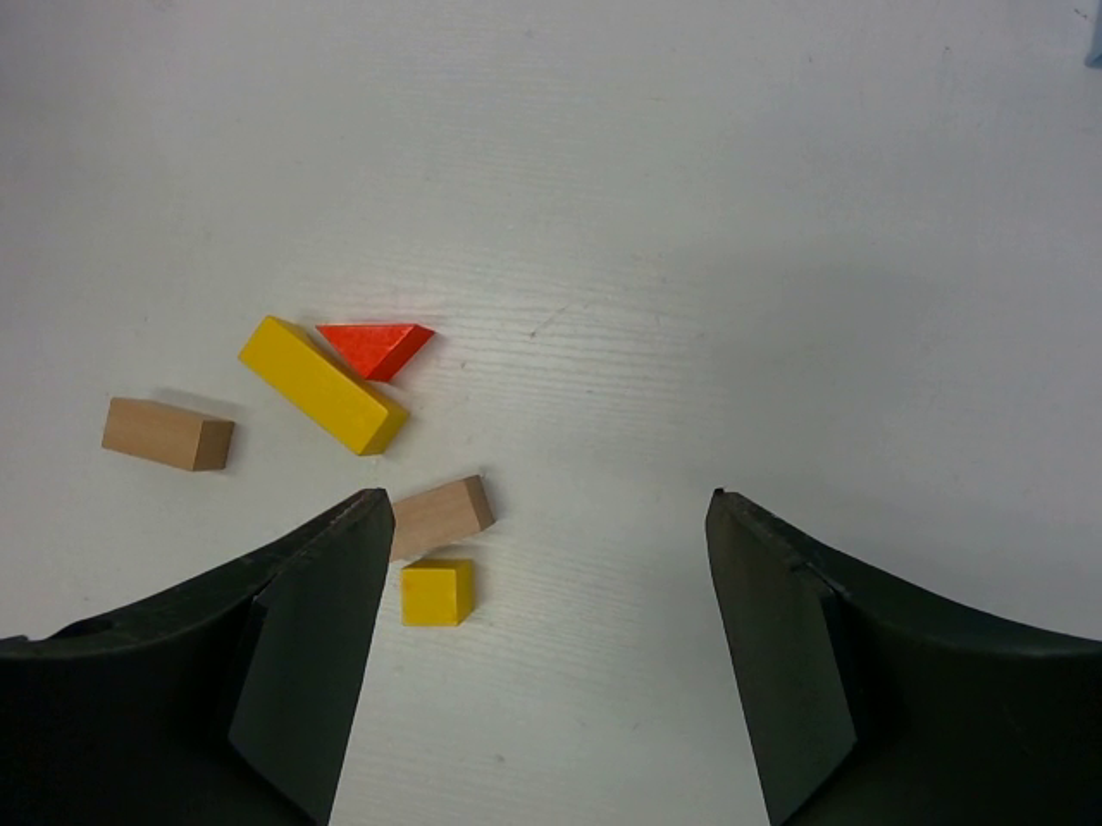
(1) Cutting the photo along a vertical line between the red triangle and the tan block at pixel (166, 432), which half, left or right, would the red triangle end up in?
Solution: right
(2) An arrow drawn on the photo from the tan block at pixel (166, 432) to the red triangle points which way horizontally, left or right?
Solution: right
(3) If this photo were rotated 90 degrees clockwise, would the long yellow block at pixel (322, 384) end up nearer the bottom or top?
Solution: top
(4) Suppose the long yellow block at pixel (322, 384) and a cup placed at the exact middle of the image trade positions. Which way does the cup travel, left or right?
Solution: left
